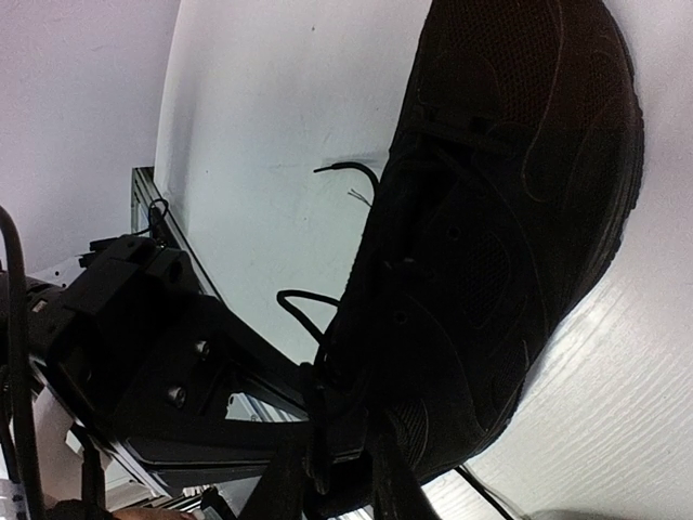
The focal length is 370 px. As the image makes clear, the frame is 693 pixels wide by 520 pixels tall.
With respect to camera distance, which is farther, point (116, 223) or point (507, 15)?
point (116, 223)

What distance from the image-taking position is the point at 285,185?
0.309m

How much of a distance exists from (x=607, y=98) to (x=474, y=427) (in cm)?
13.5

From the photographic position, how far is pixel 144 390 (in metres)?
0.104

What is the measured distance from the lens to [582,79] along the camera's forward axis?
91mm

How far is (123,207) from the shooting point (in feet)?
2.028

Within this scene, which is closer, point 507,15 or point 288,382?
point 507,15

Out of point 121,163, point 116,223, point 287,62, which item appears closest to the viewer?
point 287,62

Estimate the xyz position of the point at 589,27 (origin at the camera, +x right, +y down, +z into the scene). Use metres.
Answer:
(0.082, -0.076, 0.086)

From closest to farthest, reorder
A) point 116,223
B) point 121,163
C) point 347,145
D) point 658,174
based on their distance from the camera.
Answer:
point 658,174, point 347,145, point 121,163, point 116,223

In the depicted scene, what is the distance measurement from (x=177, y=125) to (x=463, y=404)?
510 mm

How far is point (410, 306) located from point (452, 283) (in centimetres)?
1.5

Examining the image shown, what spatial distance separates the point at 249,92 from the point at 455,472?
1.205ft

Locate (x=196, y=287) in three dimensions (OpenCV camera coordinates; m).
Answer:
(-0.057, 0.011, 0.142)

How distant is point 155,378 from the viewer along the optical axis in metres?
0.108

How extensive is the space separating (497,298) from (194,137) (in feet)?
1.423

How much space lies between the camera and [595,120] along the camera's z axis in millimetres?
95

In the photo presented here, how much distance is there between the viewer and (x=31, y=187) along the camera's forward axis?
0.468 metres

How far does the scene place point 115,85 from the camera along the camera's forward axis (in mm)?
462

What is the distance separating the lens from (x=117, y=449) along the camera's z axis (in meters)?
0.104

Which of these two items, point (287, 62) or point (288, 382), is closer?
point (288, 382)

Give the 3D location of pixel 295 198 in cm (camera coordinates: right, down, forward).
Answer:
(-3.6, -5.1, 30.2)

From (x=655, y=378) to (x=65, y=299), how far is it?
242mm
